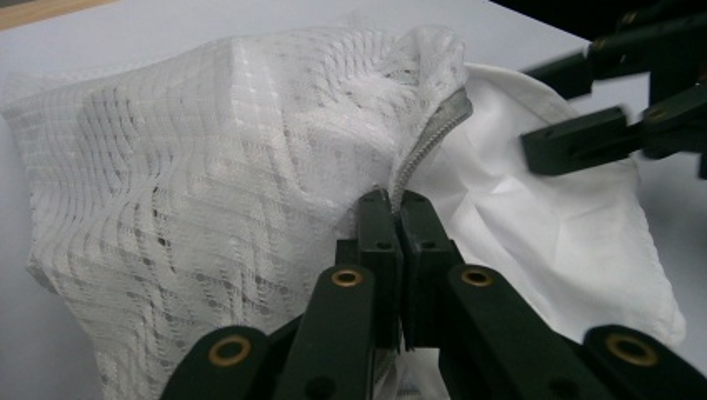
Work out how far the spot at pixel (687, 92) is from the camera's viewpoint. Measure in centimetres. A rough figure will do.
14cm
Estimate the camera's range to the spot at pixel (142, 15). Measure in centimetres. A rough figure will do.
30cm
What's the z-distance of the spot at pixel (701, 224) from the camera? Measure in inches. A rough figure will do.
8in
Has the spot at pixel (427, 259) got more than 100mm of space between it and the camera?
No
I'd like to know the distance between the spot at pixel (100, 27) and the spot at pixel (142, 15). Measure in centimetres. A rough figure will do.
3cm
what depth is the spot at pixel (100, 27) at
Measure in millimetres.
289mm
